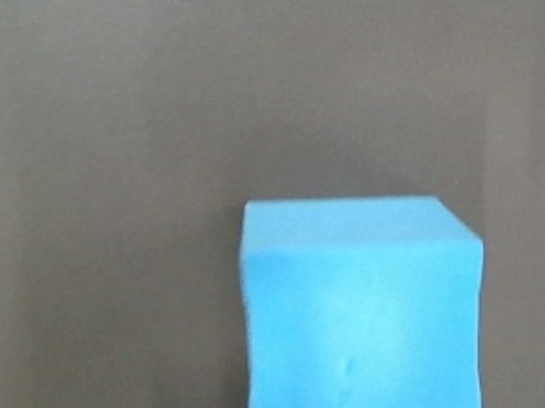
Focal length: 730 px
Estimate the camera's range to point (141,100). A rough figure will do. Spell it out.
Answer:
Twenty-three centimetres.
Estimate the camera's range to point (401,60). A rough figure will do. Spell it out.
Answer:
Twenty-three centimetres.
Estimate the camera's range to point (454,287). A rough figure will do. Spell it out.
Answer:
Eighteen centimetres.
Estimate the camera's range to point (330,19). A rough figure will do. Spell it out.
Answer:
Twenty-two centimetres.
Estimate the camera's range to point (223,231). A rough figure will do. Spell it out.
Answer:
Twenty-four centimetres.
Estimate the camera's range to point (538,277). A rough figure will do. Spell it out.
Answer:
Twenty-four centimetres.
What distance separates point (351,298) from the camera? A rough figure will do. Spell it out.
Answer:
Eighteen centimetres.
How far are point (223,231) and point (351,298) from each other? A rough figure will do. Spell it out.
Answer:
Seven centimetres.
